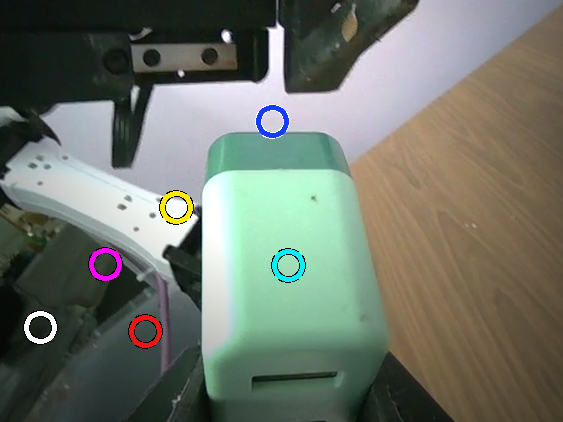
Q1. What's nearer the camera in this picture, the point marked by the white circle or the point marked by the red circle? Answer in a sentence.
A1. It's the point marked by the red circle.

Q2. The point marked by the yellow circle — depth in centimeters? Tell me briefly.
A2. Somewhere near 42.0 cm.

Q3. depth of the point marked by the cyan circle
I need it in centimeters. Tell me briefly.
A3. 6.6 cm from the camera.

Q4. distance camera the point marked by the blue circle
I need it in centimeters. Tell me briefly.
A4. 67.9 cm, roughly.

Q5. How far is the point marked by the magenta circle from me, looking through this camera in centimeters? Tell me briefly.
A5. Roughly 320.7 cm.

